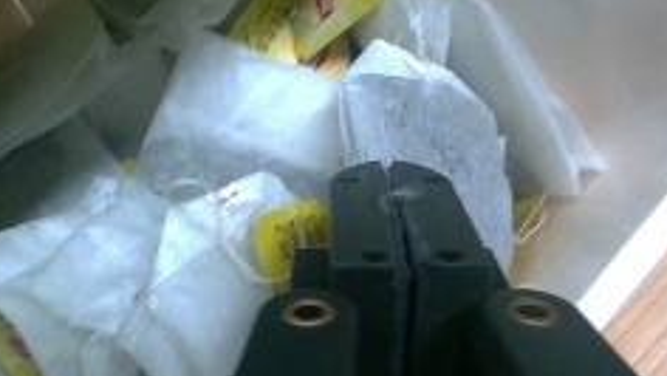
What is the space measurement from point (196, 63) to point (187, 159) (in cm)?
2.2

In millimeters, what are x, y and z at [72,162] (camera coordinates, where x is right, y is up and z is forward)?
(-61, 6, 143)

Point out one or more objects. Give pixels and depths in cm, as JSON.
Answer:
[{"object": "white box", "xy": [606, 26], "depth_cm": 12.4}, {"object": "tea bag", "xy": [436, 117], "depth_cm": 11.5}]

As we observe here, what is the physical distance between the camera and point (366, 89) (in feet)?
0.368

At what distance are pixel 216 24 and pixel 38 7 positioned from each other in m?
0.054

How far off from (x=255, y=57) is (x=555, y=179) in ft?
0.243

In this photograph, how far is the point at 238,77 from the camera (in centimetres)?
13.5

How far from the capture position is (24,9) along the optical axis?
0.155 metres

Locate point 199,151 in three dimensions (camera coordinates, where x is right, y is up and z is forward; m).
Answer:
(-0.029, 0.008, 0.133)

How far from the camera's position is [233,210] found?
11.0cm

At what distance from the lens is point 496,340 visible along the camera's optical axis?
6.9cm

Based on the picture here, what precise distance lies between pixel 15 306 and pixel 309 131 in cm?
6.4

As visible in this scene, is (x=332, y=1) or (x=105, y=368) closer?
(x=105, y=368)

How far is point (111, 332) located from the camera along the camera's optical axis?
0.108 meters

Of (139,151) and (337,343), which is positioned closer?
(337,343)

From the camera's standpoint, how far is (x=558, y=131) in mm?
140

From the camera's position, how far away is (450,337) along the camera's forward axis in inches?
3.17

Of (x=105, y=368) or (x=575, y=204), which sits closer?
(x=105, y=368)
